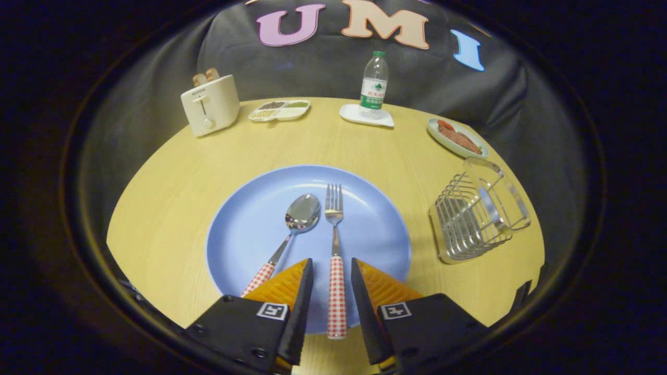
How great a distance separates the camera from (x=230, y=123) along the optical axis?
0.36m

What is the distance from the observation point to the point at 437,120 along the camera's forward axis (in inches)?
15.95

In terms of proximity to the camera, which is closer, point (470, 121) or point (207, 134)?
point (207, 134)

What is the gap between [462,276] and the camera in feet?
0.47

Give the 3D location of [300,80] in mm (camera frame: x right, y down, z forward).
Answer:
(-143, -528, 529)

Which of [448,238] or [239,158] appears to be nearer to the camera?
[448,238]

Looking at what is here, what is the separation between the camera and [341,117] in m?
0.41

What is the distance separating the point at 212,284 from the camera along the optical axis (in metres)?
0.13

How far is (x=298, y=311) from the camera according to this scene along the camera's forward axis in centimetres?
7.1

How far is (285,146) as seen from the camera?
307 mm

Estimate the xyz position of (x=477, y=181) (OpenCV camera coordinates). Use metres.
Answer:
(0.136, -0.015, 0.123)

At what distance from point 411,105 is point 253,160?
2.123 ft

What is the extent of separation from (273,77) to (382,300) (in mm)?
818

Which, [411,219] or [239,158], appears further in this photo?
[239,158]

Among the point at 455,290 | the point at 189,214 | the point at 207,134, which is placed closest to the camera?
the point at 455,290

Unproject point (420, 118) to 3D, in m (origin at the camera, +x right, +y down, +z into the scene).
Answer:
(0.281, -0.291, 0.466)

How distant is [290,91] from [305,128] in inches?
16.13

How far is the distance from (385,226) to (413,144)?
0.26 m

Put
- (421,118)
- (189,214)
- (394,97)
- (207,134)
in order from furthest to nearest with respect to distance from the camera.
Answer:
(394,97), (421,118), (207,134), (189,214)

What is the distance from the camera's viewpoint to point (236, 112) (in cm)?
37.9

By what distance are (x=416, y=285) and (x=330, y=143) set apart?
0.30 m

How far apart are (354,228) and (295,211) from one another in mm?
71

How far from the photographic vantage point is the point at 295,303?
78 mm
